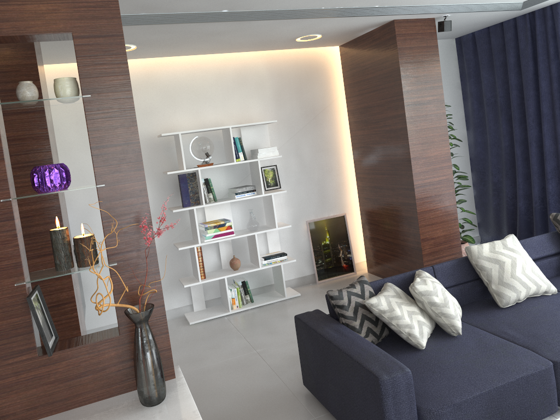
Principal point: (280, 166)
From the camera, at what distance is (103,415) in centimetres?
166

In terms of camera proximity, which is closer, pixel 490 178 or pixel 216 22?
pixel 216 22

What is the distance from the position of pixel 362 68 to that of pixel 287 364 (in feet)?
9.66

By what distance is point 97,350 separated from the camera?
1.77 metres

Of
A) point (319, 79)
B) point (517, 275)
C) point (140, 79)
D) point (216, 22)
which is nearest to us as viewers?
point (517, 275)

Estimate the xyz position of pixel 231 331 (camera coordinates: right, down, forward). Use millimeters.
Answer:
(-427, 1455, 4265)

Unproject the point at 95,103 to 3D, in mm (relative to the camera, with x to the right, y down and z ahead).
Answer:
(-671, -231, 1762)

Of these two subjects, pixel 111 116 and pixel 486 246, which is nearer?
pixel 111 116

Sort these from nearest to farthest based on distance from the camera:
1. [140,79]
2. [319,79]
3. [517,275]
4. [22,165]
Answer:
[22,165], [517,275], [140,79], [319,79]

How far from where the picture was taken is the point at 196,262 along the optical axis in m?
4.57

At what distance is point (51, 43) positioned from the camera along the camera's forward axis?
3.58m

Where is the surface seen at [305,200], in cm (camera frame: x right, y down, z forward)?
(29, 37, 532)

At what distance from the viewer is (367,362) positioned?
232 centimetres

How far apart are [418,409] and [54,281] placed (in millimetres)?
2111

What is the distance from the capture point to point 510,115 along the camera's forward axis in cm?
535

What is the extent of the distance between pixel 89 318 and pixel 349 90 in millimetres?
3465

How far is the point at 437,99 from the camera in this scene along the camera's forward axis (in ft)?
14.8

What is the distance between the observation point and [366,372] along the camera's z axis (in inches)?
89.5

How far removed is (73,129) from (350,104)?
282cm

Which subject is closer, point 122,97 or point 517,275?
point 122,97

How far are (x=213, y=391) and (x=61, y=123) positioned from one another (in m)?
2.73

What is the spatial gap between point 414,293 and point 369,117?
2.39m

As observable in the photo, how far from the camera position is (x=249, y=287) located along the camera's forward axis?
5.08m
